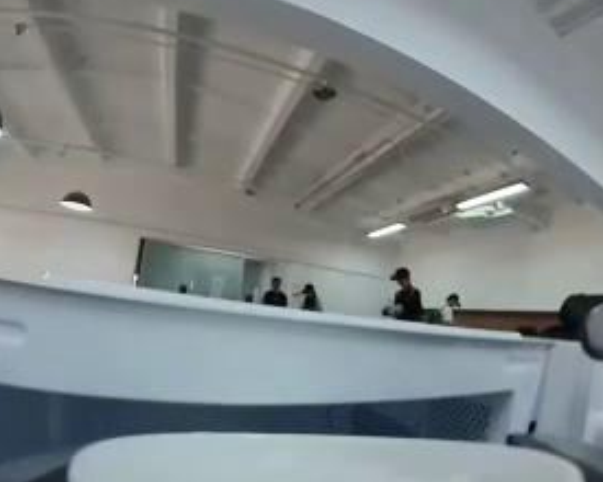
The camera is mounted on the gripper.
**Which is further off, pixel (330, 150) or pixel (492, 73)? Reply in plain English.**
That's pixel (330, 150).

**Along the viewing direction, how far away is pixel (476, 110)? Reply in plain English.**
Roughly 5.2ft.

**Is distance camera to pixel (115, 55) smaller than 7ft?**
no

**Depth reading at pixel (312, 119)? Reply in plain English.**
Approximately 14.4ft.

**In this picture, how far from the camera is pixel (411, 125)? Reply in plain English.**
Pixel (411, 125) sits about 12.6ft away.

**Work out how far pixel (257, 380) is from the camera's viewpoint. Reply in plain English.**
0.4ft, roughly.

